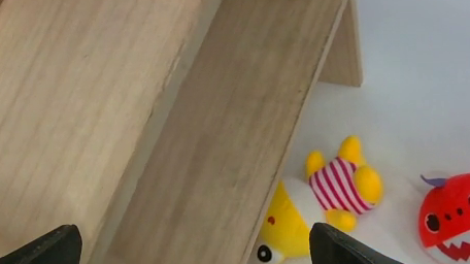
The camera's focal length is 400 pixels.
my fingertips and the shelf board at 189,228, less than 8 inches apart?
no
How far forward along the tool axis does the yellow doll at 342,188 sit relative to the gripper's fingertips in inches? Number only.
9.7
How much lateral travel brings the tool tip in line with the yellow doll at 342,188 in inches?
right 7.5
